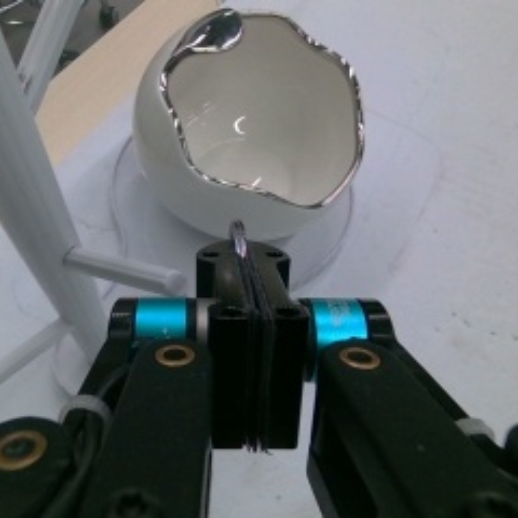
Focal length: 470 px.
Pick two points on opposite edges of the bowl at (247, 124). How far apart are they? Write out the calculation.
Physical span ≈ 13.5 cm
Opposite edges: (134, 114), (364, 135)
Apparent span = √((364 - 134)² + (135 - 114)²) = 231 px
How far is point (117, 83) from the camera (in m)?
0.399
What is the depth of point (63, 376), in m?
0.259
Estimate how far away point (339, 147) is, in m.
0.284
